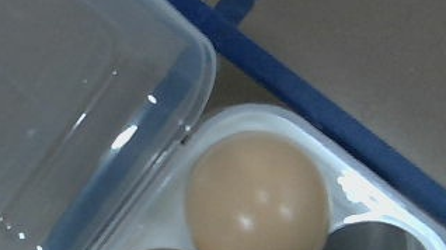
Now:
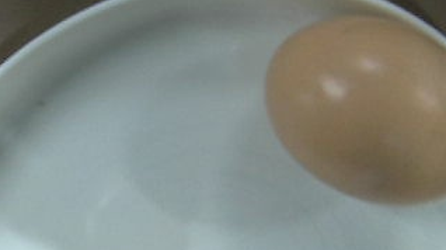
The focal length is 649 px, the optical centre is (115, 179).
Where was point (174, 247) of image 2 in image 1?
out of view
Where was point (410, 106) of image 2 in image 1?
out of view
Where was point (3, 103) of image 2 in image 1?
out of view
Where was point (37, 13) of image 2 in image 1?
out of view
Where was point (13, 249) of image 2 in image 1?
out of view
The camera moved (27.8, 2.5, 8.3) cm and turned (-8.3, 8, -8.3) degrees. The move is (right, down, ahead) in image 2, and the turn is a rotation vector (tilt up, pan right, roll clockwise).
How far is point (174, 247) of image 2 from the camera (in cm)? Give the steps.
Same point in image 1: out of view, so can't triangulate
Depth by eye ≈ 18.9 cm
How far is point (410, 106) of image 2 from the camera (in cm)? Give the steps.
Same point in image 1: out of view, so can't triangulate
Depth by eye ≈ 14.4 cm
